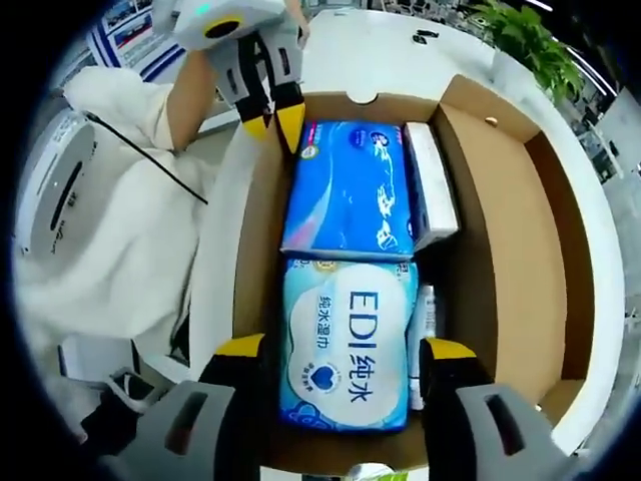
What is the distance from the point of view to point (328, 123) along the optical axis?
7.18 inches

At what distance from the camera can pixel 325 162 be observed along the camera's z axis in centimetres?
16.6

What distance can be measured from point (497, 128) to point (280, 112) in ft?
0.775

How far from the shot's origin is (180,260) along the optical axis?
0.222 meters

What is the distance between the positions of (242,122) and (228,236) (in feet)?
0.409

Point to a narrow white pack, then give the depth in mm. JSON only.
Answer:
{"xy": [433, 185], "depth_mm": 151}

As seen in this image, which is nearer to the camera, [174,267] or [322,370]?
[322,370]

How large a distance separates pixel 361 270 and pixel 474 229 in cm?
8.5

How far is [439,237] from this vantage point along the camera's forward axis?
0.154m

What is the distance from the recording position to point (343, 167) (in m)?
0.164

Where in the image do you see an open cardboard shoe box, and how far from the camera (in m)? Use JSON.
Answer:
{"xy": [506, 251], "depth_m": 0.110}

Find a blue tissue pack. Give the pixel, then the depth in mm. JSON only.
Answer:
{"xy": [346, 195], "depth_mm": 156}

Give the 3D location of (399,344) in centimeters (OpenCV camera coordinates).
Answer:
(3.9, 6.4, 11.9)

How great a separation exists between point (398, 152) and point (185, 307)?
334 millimetres

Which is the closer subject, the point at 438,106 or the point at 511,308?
the point at 511,308

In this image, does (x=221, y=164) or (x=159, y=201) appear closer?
(x=159, y=201)

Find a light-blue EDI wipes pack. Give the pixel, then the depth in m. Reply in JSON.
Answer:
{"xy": [346, 346], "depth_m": 0.119}

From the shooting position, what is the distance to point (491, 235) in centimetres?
11.1

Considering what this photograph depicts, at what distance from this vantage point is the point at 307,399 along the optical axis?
107mm

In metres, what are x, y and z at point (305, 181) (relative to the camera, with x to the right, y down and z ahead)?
(-0.025, -0.049, 0.162)

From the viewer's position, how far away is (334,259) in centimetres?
14.8
